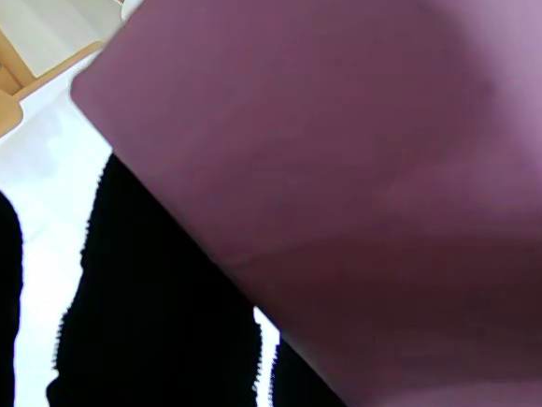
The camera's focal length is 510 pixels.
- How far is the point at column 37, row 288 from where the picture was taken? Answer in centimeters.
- roughly 37.2 centimeters
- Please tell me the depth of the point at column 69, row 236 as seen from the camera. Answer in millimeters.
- roughly 390 millimeters
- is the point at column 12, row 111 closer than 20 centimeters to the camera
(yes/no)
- no
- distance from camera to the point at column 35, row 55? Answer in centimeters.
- roughly 41.2 centimeters
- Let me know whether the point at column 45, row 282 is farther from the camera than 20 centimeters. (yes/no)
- yes
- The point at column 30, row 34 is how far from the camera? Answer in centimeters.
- roughly 41.5 centimeters
